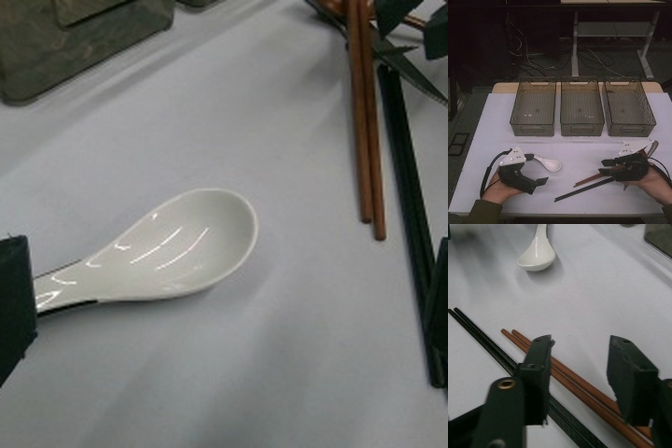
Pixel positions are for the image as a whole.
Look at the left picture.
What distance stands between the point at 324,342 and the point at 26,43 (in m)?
0.19

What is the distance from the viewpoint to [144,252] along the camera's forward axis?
6.06 inches

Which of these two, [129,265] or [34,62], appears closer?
[129,265]

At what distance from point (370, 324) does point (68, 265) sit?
119 mm

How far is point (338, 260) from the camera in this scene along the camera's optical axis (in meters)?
0.18

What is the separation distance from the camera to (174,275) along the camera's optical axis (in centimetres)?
15.2

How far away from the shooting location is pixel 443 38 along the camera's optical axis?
0.20 m

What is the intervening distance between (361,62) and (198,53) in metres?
0.12

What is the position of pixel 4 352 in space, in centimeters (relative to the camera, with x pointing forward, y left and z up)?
(7.2, 4.1, -2.4)

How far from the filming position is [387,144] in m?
0.25

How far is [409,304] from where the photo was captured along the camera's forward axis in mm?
176

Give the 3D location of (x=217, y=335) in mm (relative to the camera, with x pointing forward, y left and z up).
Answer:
(150, 3, -41)

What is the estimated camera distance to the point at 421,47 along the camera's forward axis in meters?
0.34

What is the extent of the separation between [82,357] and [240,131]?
0.489 feet

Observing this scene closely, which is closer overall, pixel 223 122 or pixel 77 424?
pixel 77 424

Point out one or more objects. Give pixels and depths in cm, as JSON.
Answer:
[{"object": "black chopsticks", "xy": [411, 204], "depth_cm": 21.3}, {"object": "spoon", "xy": [172, 247], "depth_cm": 15.8}]

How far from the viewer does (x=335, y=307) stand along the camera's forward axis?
0.551 ft

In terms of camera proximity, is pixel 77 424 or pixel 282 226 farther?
pixel 282 226
